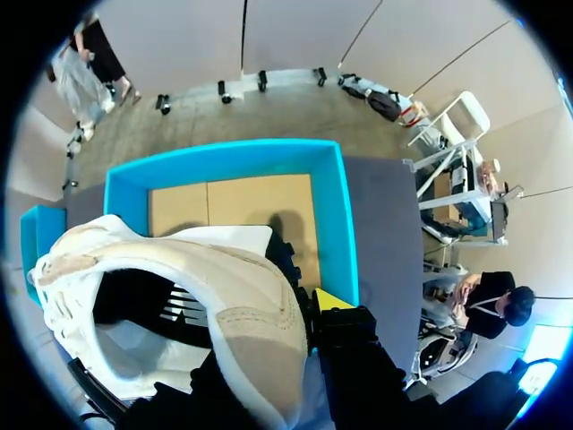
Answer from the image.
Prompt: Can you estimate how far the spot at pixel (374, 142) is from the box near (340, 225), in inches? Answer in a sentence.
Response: As the crow flies, the box near (340, 225) to the spot at pixel (374, 142) is 54.6 in.

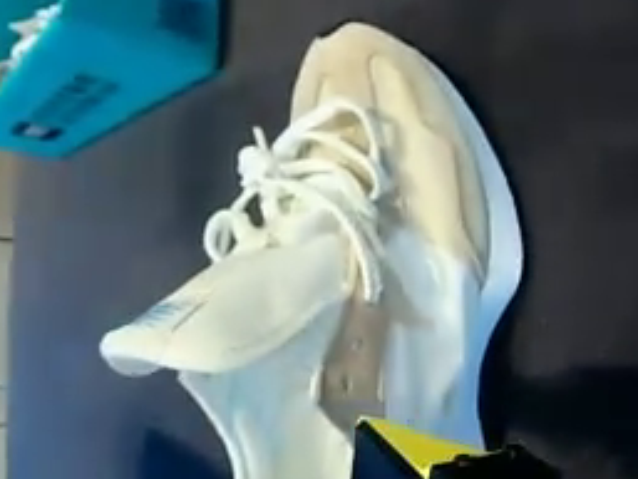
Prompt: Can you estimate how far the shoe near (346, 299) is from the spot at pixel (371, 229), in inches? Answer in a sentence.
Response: As the crow flies, the spot at pixel (371, 229) to the shoe near (346, 299) is 1.2 in.

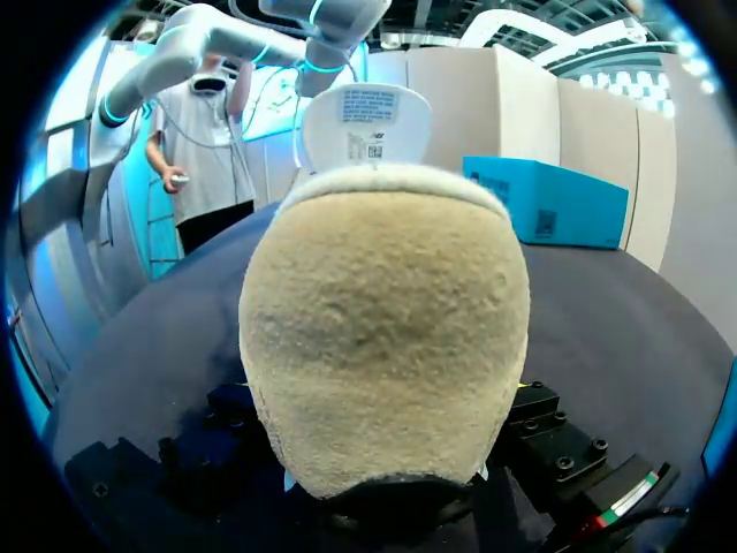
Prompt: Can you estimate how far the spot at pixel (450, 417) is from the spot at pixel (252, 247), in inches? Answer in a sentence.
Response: As the crow flies, the spot at pixel (252, 247) to the spot at pixel (450, 417) is 16.6 in.

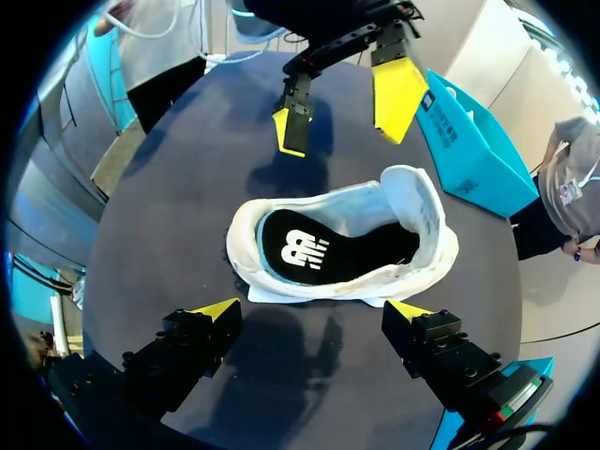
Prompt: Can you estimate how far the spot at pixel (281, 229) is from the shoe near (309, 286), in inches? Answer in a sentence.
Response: As the crow flies, the shoe near (309, 286) to the spot at pixel (281, 229) is 1.9 in.

